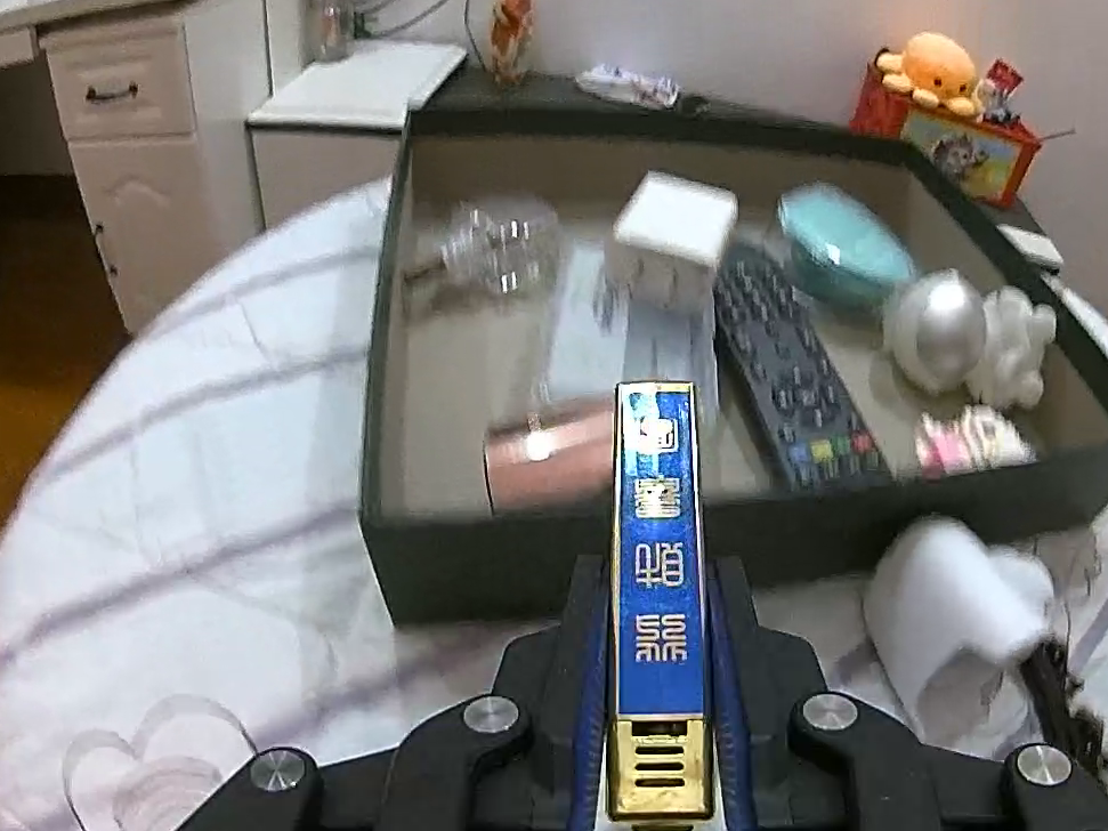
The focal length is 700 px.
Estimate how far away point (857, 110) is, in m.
1.31
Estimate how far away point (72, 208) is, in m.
1.40
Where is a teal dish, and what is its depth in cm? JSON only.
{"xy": [847, 261], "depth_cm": 30.3}
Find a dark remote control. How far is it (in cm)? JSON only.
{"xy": [822, 446], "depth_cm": 24.4}
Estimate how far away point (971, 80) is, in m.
1.09
